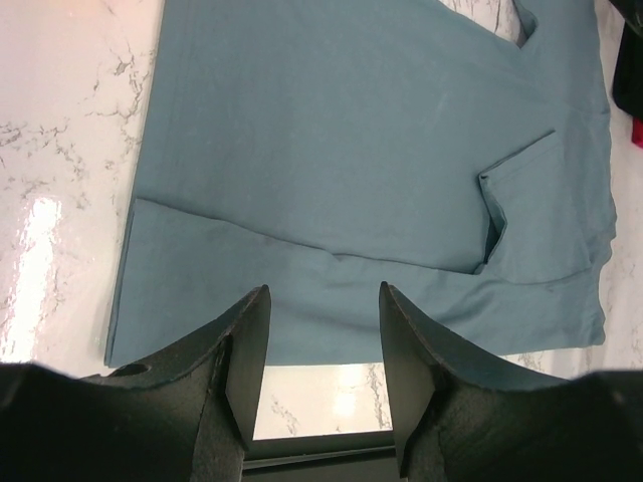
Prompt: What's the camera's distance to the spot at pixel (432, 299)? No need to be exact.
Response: Approximately 17 in

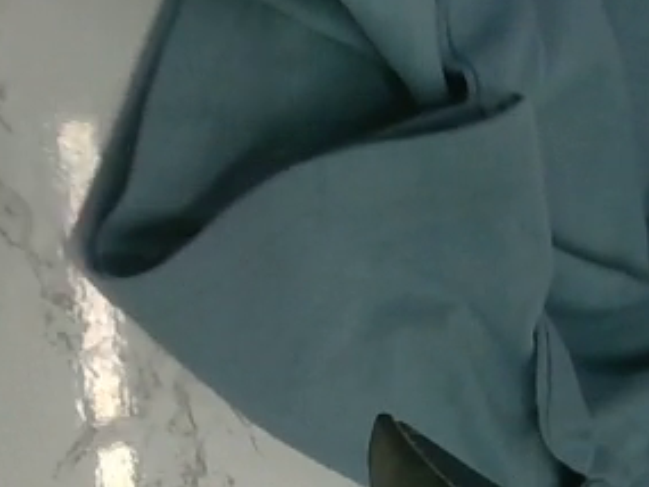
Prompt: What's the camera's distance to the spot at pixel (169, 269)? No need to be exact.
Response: Approximately 9 in

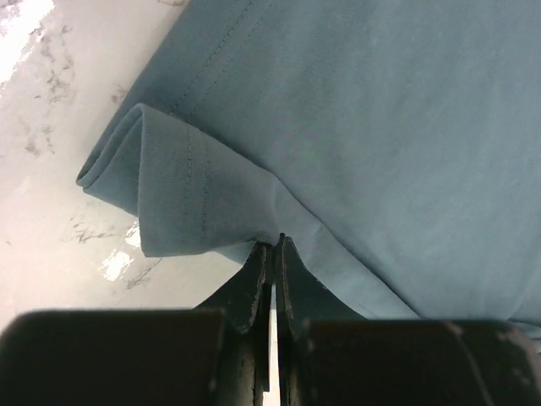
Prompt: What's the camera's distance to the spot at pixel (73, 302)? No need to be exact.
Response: Approximately 6 in

